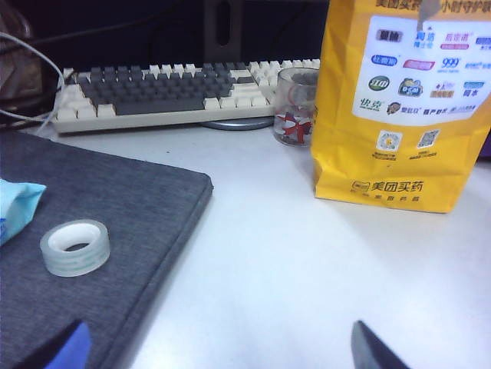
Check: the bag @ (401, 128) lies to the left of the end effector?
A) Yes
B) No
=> B
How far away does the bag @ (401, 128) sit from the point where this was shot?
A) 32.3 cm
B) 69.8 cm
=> A
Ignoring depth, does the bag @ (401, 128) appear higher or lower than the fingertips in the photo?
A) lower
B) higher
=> B
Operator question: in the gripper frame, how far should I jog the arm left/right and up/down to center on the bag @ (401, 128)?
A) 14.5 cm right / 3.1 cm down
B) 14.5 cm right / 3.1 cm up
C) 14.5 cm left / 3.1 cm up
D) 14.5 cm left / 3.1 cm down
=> A
